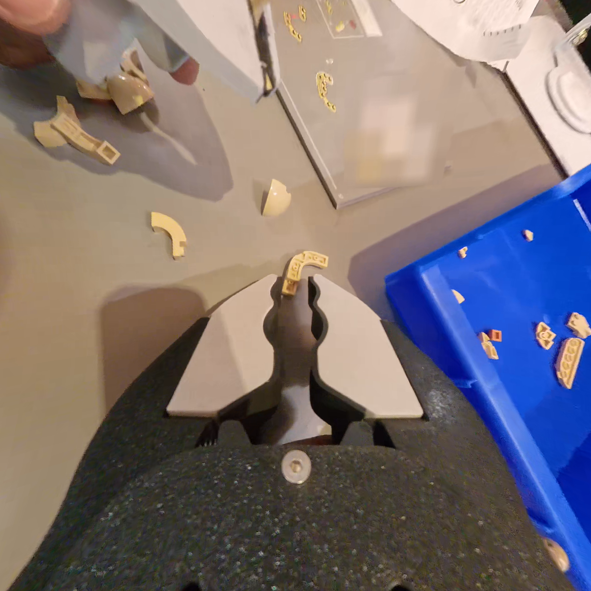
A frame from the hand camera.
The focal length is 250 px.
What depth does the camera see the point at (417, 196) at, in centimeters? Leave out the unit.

19.7

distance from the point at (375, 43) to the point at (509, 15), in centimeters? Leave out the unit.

18.1

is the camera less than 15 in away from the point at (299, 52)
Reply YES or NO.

YES

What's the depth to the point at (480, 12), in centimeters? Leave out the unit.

25.2

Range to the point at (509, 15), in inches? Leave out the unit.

10.2

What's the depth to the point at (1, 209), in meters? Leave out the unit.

0.117

